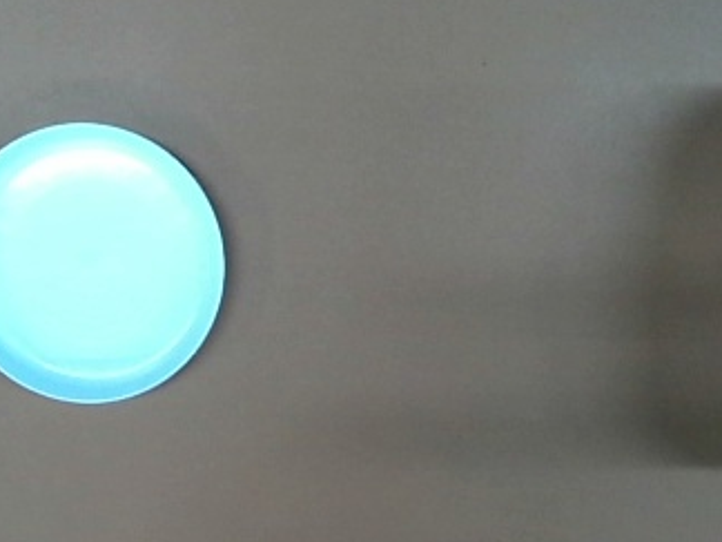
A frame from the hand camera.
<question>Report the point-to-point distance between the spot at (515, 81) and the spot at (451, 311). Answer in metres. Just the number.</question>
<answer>0.153</answer>
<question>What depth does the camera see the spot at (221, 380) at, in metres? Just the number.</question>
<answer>0.587</answer>
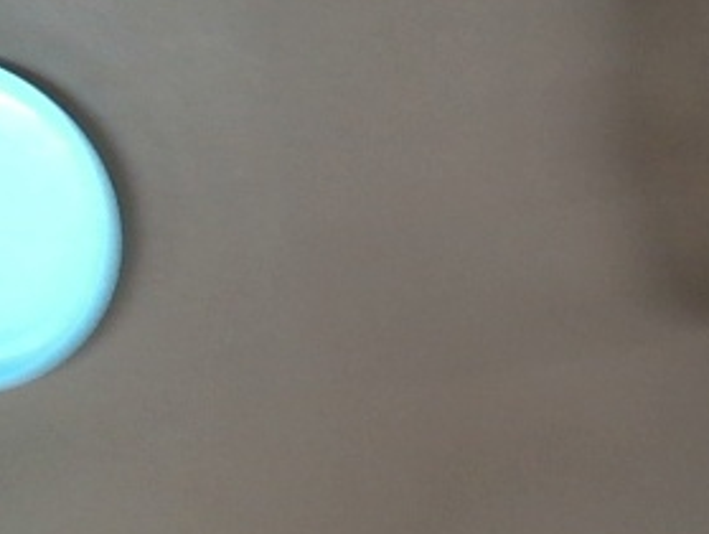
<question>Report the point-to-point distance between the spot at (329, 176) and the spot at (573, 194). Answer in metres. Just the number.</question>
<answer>0.138</answer>
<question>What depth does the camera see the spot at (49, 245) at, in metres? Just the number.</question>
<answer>0.576</answer>
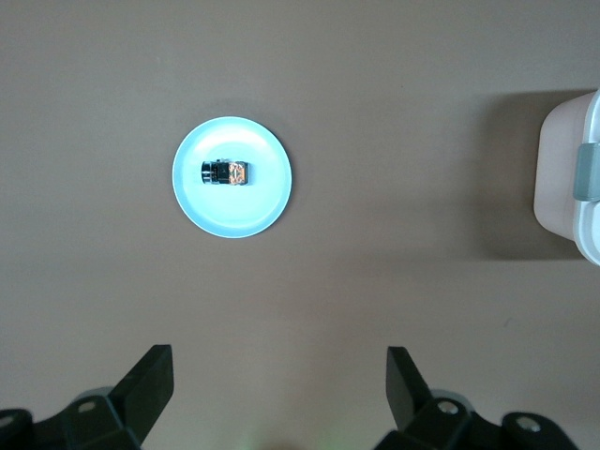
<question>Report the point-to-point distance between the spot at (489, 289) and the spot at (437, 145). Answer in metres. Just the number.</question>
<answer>0.249</answer>
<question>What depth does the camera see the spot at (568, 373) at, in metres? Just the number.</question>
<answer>0.611</answer>
